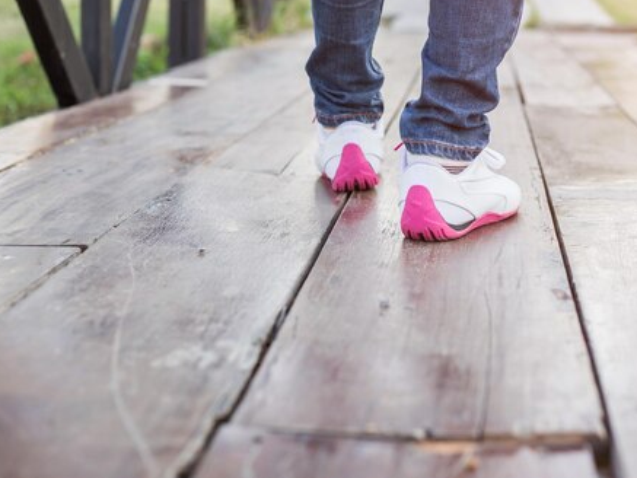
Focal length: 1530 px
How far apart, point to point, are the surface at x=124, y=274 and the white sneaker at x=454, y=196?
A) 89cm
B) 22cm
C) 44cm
C
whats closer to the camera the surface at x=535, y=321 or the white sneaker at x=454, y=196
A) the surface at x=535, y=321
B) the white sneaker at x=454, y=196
A
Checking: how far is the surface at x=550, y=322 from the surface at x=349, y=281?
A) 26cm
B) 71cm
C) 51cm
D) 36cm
A
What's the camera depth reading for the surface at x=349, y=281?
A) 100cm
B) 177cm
B
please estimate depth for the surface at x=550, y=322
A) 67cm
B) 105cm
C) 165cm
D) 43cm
C
